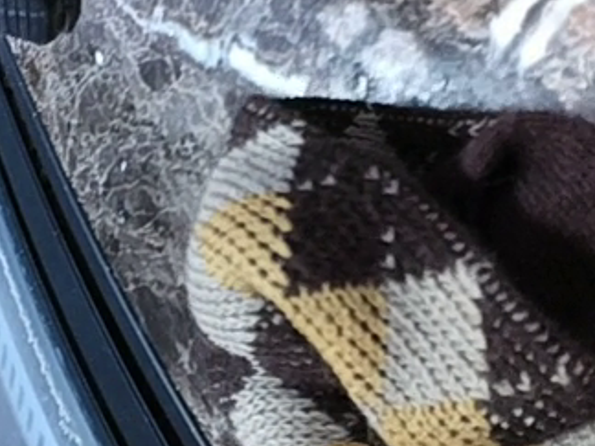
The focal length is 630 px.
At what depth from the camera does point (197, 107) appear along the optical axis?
136mm

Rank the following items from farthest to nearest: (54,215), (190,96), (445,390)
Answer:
1. (54,215)
2. (190,96)
3. (445,390)

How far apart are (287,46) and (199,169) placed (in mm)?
37

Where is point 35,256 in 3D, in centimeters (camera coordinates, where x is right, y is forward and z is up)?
(-9.8, 22.2, -1.3)

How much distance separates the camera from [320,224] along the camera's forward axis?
6.7 centimetres

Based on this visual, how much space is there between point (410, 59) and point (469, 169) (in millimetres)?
29

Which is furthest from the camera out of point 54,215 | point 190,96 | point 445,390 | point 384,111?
point 54,215

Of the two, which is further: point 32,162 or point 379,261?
point 32,162

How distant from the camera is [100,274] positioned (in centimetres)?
17.8

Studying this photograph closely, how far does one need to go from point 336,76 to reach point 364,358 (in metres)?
0.057

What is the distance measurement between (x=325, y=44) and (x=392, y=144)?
3.1 centimetres

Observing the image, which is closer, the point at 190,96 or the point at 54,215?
the point at 190,96

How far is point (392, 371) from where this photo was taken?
64 millimetres

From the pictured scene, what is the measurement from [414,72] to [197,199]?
0.205 feet

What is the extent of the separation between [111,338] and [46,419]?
0.224ft

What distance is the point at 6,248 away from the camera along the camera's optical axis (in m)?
0.238

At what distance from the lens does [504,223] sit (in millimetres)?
71

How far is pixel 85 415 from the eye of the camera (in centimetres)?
19.6

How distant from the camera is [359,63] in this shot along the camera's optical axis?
101 mm

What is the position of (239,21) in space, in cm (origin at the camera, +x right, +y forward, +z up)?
(-1.2, 12.3, 4.1)

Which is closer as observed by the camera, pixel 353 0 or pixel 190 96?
pixel 353 0

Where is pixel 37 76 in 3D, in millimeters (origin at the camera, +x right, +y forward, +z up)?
(-93, 207, 51)

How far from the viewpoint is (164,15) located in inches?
5.64
